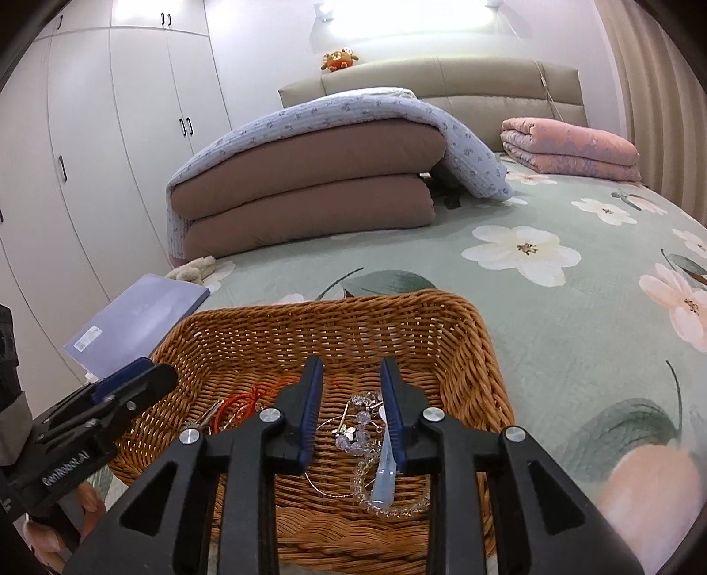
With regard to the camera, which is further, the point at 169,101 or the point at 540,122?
the point at 169,101

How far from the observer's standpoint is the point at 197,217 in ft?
1.902

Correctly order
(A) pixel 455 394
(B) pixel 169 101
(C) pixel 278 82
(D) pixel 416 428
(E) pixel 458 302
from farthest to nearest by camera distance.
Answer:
1. (C) pixel 278 82
2. (B) pixel 169 101
3. (E) pixel 458 302
4. (A) pixel 455 394
5. (D) pixel 416 428

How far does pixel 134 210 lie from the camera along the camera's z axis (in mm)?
944

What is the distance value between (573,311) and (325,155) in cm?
47.1

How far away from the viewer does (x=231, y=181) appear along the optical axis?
1.645 feet

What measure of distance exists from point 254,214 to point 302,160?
0.154 metres

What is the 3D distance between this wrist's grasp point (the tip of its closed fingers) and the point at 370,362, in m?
0.100

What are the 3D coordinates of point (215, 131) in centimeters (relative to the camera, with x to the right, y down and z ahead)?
(-94.4, -112.4, 145.0)

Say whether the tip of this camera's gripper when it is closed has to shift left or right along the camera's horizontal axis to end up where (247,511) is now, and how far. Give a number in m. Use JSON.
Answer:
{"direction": "left", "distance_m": 0.024}

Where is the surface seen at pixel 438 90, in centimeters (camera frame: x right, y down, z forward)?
(46.7, -111.1, 111.1)

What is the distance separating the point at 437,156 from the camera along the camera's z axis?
0.456m

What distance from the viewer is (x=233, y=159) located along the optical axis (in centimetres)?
48.7

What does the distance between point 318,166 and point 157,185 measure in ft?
3.848

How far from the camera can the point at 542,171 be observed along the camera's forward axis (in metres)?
0.767

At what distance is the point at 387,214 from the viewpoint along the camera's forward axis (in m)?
0.492

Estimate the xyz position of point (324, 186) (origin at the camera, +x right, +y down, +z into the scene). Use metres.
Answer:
(-0.054, -0.211, 0.501)

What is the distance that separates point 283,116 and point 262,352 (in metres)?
0.453

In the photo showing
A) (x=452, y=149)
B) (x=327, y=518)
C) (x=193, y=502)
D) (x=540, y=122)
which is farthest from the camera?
(x=540, y=122)

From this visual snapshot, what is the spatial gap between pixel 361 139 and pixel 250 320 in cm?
38.9

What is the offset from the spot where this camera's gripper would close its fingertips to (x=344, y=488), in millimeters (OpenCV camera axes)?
(-6, 88, 13)

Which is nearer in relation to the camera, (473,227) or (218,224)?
(473,227)

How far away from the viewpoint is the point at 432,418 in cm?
7.5

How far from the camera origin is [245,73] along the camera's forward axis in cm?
134.2

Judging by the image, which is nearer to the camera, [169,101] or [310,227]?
[310,227]

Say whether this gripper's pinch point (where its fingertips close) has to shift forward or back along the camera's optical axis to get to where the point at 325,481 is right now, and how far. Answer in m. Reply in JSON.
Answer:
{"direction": "forward", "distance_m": 0.019}

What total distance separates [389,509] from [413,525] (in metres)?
0.021
